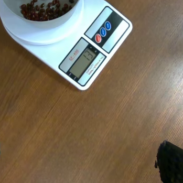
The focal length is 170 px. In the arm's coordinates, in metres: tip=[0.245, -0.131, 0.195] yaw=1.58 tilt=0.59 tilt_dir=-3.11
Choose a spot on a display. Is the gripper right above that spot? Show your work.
Display: pixel (82, 61)
Going straight down, the gripper lands at: (82, 123)
Gap right in the image ≈ -0.002 m
Gap up in the image ≈ 0.106 m
Image right, in the arm's axes = (cos(yaw), sin(yaw)) = (cos(1.58), sin(1.58)) = (-0.009, 1.000)
Image up, in the arm's axes = (-sin(yaw), cos(yaw)) = (-1.000, -0.009)
Move = gap right × image right + gap up × image up = -0.002 × (-0.009, 1.000) + 0.106 × (-1.000, -0.009) = (-0.106, -0.003) m
Target = tip + move = (0.245, -0.131) + (-0.106, -0.003) = (0.139, -0.134) m
Distance to move = √((-0.106)² + (-0.003)²) = 0.106 m
Lined up (within 0.02 m)? 0.106 ≥ 0.02, so no
